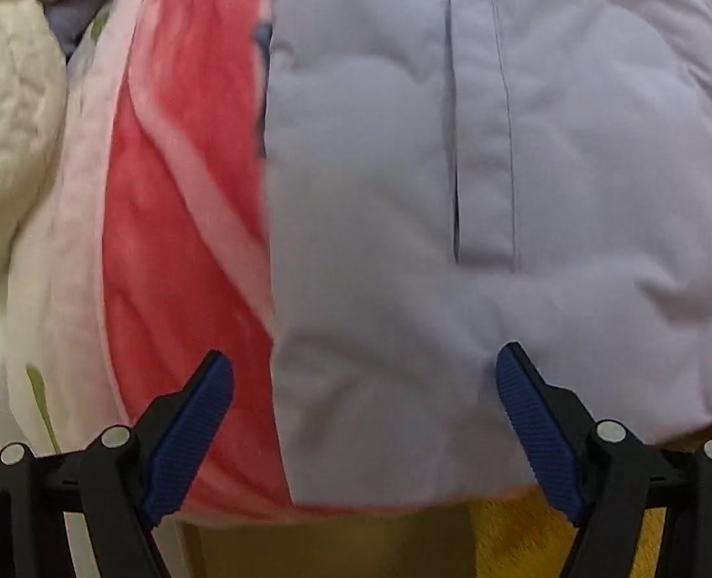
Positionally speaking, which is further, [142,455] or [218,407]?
[218,407]

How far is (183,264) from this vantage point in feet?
0.586

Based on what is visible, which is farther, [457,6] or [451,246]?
[457,6]

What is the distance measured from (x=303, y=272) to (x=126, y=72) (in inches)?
8.48

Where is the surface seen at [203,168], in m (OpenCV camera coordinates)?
(-0.077, -0.059, 0.185)

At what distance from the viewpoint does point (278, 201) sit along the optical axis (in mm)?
153

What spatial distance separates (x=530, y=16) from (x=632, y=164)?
0.085 m

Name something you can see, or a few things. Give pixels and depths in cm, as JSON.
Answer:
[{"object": "lavender puffer jacket", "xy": [504, 109], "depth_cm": 13.2}]

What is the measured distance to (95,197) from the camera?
0.198 metres

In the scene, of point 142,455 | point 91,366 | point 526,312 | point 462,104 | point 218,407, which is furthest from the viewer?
point 91,366

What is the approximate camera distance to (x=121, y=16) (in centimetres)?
23.9

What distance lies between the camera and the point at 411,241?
5.23 inches

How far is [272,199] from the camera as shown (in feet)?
0.505

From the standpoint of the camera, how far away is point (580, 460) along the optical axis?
0.209 ft

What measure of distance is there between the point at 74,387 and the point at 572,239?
0.843ft

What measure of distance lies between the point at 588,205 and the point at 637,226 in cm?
2.1

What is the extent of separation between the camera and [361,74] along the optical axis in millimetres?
157

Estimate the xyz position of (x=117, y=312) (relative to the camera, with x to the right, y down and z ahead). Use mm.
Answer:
(-126, 15, 185)
